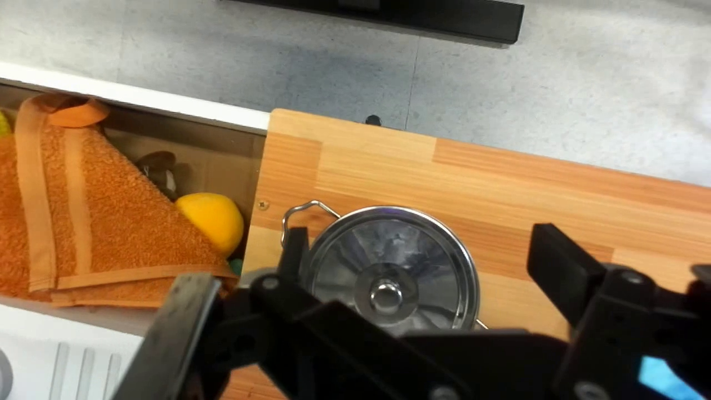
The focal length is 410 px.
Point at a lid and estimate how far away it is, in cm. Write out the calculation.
Pixel: (391, 264)
Edge pixels: (322, 233), (477, 306)
Size in the image = √((477 - 322)² + (306 - 233)²) = 171 px
Real size ≈ 9.4 cm
Depth = focal length · real size / size in the image = 410 · 9.4 / 171 = 22.5 cm
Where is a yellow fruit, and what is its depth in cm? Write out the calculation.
Pixel: (208, 209)
Edge pixels: (194, 193), (240, 240)
Size in the image = √((240 - 194)² + (240 - 193)²) = 66 px
Real size ≈ 5.3 cm
Depth = focal length · real size / size in the image = 410 · 5.3 / 66 = 32.9 cm
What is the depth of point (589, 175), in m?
0.26
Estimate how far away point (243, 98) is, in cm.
84.7
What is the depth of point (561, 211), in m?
0.26
